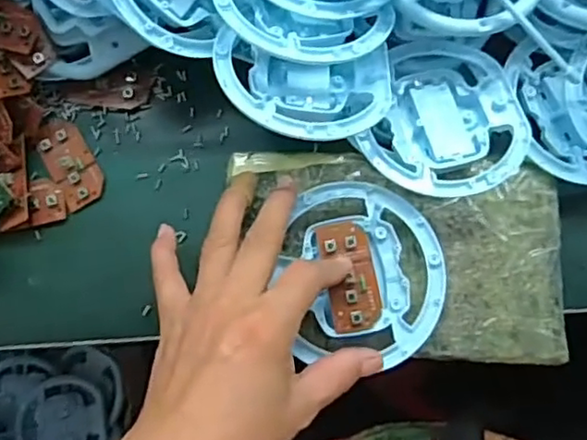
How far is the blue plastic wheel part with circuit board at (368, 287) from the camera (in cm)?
36.4
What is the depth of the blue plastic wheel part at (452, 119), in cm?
38.1
